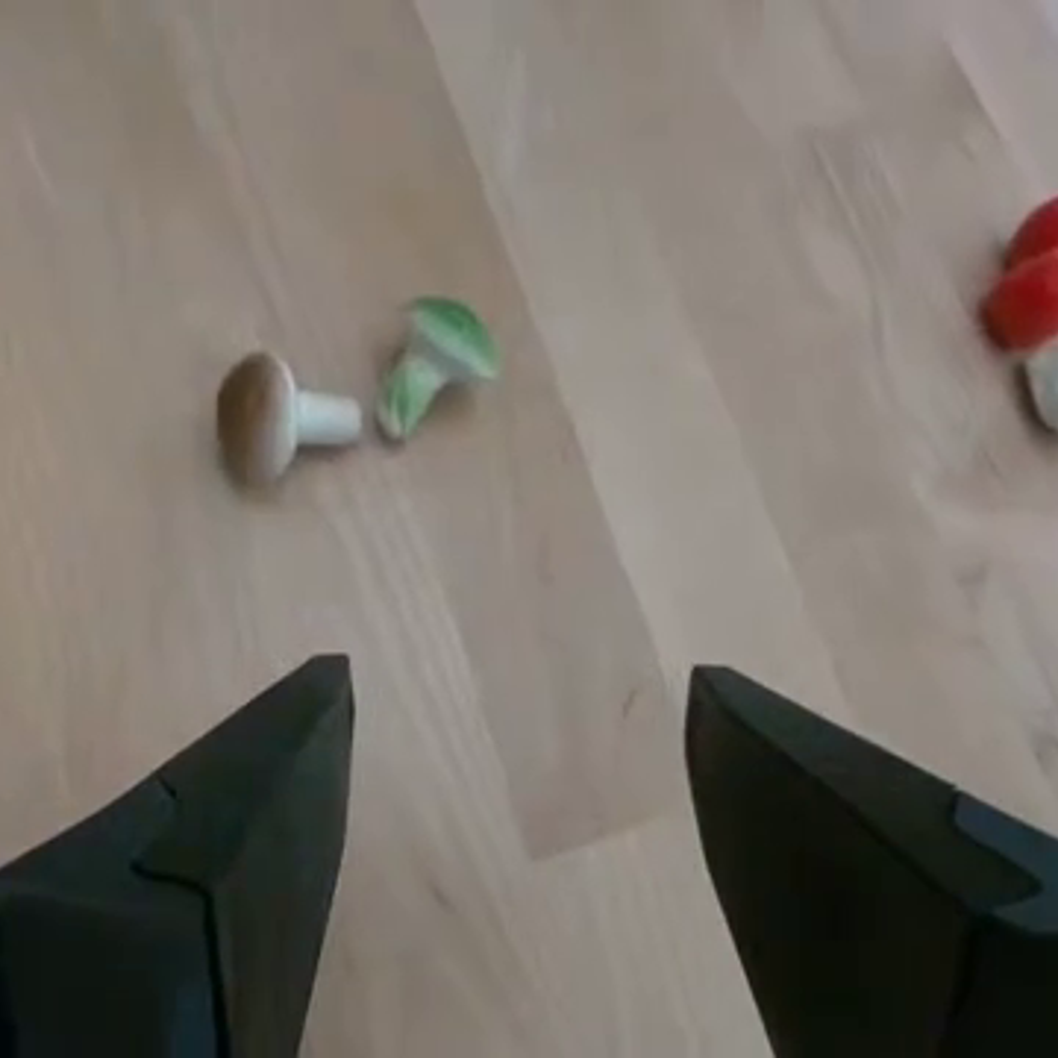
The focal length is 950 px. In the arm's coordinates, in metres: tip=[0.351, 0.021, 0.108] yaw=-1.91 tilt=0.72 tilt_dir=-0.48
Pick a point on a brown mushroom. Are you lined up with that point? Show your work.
Brown mushroom: pixel (265, 418)
Where the gripper would land if it went straight down: (417, 786)
Offset right in the image ≈ -0.038 m
Offset up in the image ≈ 0.078 m
Image right, in the arm's axes = (cos(yaw), sin(yaw)) = (cos(-1.91), sin(-1.91)) = (-0.333, -0.943)
Image up, in the arm's axes = (-sin(yaw), cos(yaw)) = (0.943, -0.333)
Move = offset right × image right + offset up × image up = -0.038 × (-0.333, -0.943) + 0.078 × (0.943, -0.333) = (0.086, 0.010) m
Goal = tip + move = (0.351, 0.021) + (0.086, 0.010) = (0.437, 0.031) m
Length of the move = √(0.086² + 0.010²) = 0.087 m
Lined up (within 0.02 m)? 0.087 ≥ 0.02, so no
